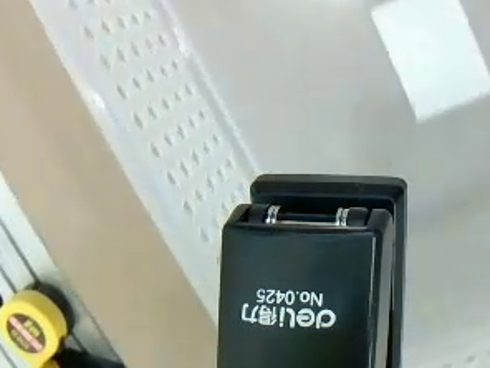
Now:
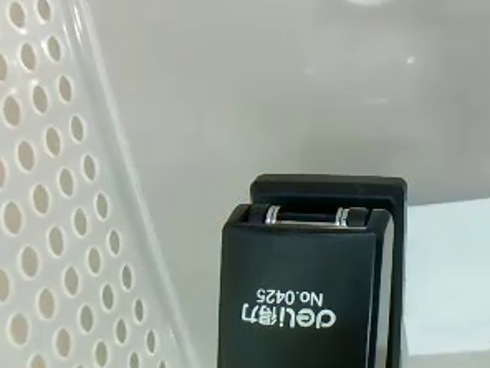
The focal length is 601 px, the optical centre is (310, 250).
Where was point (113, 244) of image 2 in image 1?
[187, 93]
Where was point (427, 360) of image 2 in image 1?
[434, 124]
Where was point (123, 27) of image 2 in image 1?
out of view
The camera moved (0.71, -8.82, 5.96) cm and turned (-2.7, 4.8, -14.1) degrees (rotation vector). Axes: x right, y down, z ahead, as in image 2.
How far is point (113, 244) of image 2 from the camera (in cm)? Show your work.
Same point in image 1: (187, 93)
Lens distortion: too large to triangulate
Depth by eye ~ 17.5 cm
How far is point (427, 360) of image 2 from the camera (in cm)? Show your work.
Same point in image 1: (434, 124)
Lens distortion: small
Corrected for the turn = (434, 124) rotated by (2.7, -4.8, 14.1) degrees = (414, 124)
Parallax in y = 124 - 360 = -236 px
Pixels from centre = 124 - 250 = -126 px
Depth = (focal length * move down - pixels from centre * move ahead) / parallax = (601 * (-8.82) - (-126) * 5.96) / (-236) = (-5300.82 - (-750.96)) / (-236) = -4549.86 / (-236) = 19.3 cm
